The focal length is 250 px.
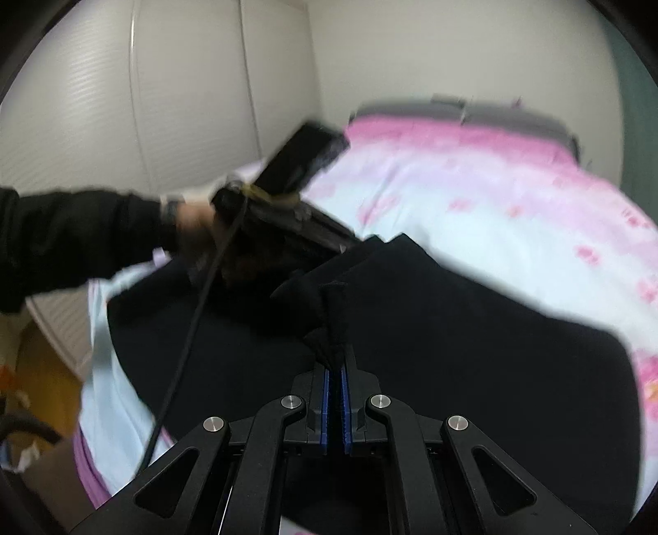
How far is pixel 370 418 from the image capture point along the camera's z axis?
0.074 metres

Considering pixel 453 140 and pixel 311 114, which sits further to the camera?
pixel 311 114

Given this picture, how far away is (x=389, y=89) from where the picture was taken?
1722 mm

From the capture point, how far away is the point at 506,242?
265mm

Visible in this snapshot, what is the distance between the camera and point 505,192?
39.8 centimetres

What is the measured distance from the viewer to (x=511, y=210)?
1.094ft

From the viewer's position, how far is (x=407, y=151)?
2.532 ft

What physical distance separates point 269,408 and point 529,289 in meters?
0.264

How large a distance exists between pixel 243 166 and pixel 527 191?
1.755m

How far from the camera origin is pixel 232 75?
4.180 feet

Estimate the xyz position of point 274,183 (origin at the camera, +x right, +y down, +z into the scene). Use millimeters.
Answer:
(-45, -82, 197)

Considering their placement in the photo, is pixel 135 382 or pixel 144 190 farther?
pixel 144 190

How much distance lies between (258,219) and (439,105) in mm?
1994

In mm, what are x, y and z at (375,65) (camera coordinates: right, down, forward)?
(416, -1946, 1641)

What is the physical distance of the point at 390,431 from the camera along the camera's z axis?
2.55 inches

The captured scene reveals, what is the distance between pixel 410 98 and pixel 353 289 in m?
2.282

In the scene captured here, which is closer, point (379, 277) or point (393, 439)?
point (393, 439)
